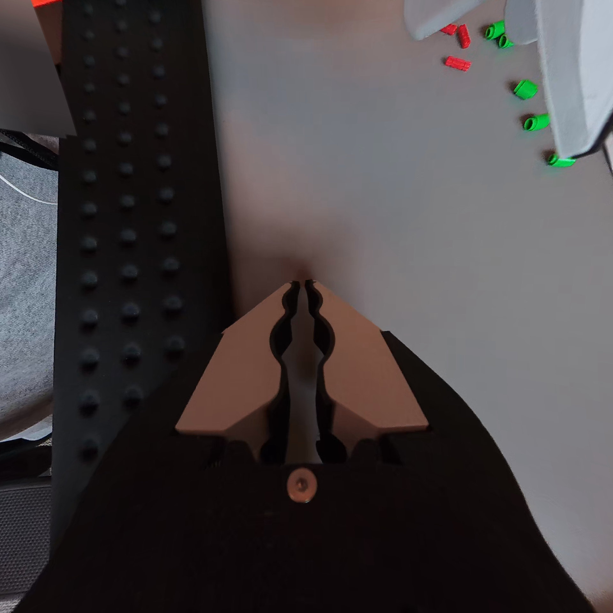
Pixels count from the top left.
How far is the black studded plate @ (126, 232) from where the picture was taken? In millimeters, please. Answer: Approx. 147 millimeters.
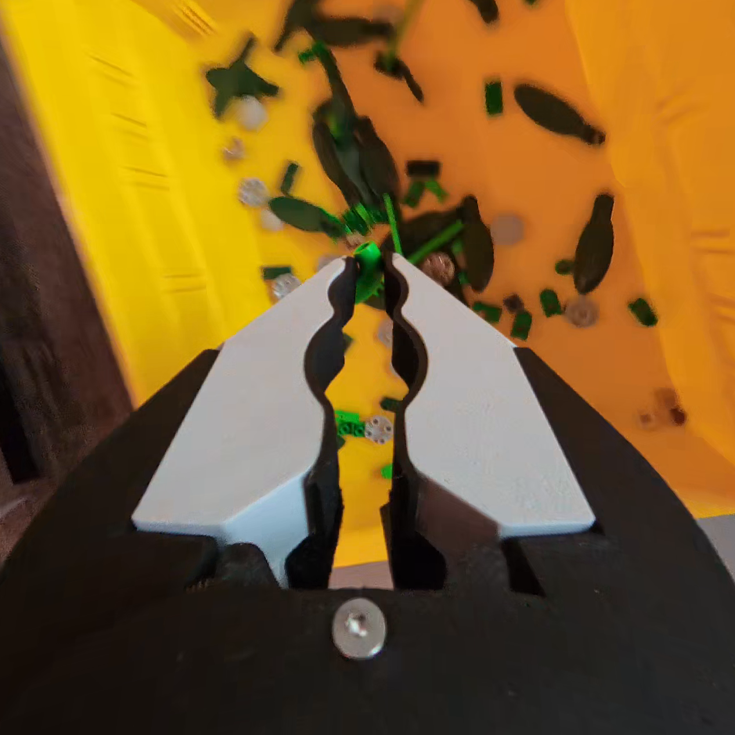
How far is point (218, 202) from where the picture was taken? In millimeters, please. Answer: Approx. 234 millimeters.
